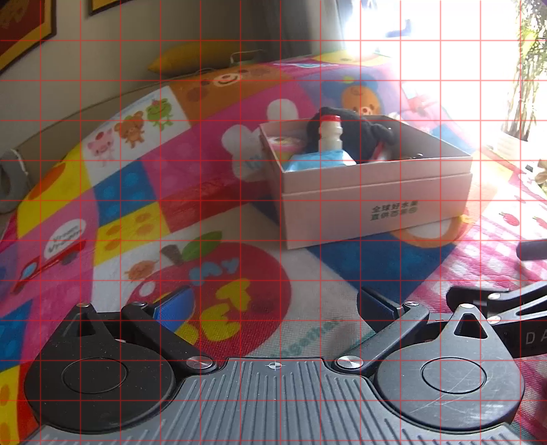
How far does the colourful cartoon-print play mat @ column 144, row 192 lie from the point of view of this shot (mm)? 341 mm
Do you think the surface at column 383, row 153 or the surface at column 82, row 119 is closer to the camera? the surface at column 383, row 153
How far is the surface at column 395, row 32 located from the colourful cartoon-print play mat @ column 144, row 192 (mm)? 2942 mm
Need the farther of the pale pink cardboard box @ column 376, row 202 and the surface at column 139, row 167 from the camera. the surface at column 139, row 167
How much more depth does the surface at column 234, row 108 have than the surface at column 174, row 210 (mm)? 77 mm
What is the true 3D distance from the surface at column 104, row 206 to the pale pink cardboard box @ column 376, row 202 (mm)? 364 mm
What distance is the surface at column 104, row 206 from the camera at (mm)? 324 mm
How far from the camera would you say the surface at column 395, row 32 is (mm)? 1921 mm
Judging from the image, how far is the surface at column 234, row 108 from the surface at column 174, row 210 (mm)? 197 mm
